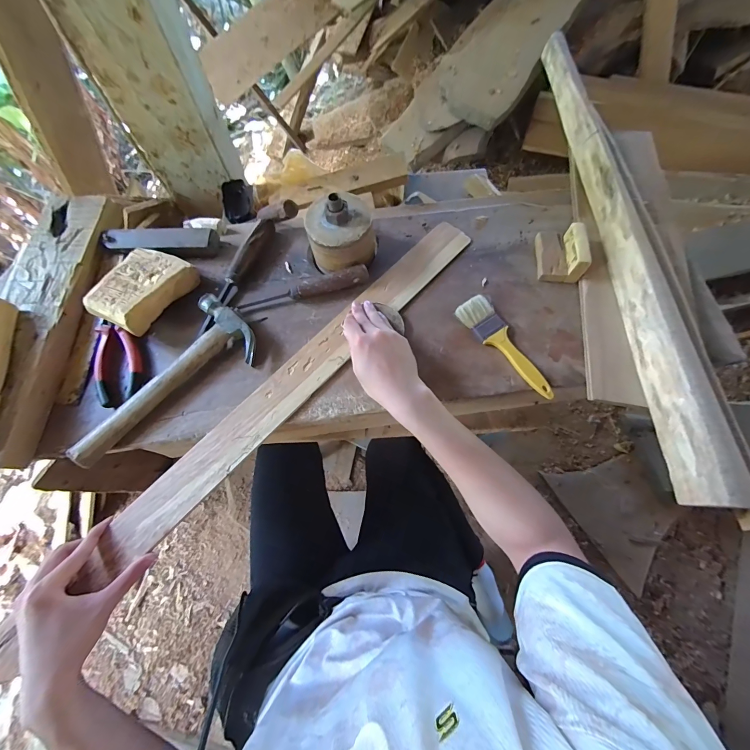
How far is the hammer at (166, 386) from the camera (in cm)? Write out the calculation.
Edge pixels: (227, 306), (85, 468)
Real size across the line of sight ≈ 30.3 cm
Size in pixels = sqrt((227 - 85)^2 + (468 - 306)^2) = 215 px
Focal length ≈ 330 px
Depth = focal length * real size / size in pixels = 330 * 30.3 / 215 = 46.5 cm
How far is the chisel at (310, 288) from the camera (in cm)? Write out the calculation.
Edge pixels: (236, 308), (368, 272)
Real size across the line of sight ≈ 21.3 cm
Size in pixels = sqrt((368 - 236)^2 + (308 - 272)^2) = 137 px
Depth = focal length * real size / size in pixels = 330 * 21.3 / 137 = 51.3 cm
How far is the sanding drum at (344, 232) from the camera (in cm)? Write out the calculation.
Edge pixels: (340, 191), (340, 270)
Real size across the line of sight ≈ 12.2 cm
Size in pixels = 270 - 191 = 79 px
Depth = focal length * real size / size in pixels = 330 * 12.2 / 79 = 51.0 cm
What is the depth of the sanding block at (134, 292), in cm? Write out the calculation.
Edge pixels: (106, 321), (177, 256)
Real size across the line of sight ≈ 14.5 cm
Size in pixels = sqrt((177 - 106)^2 + (321 - 256)^2) = 96 px
Depth = focal length * real size / size in pixels = 330 * 14.5 / 96 = 49.8 cm
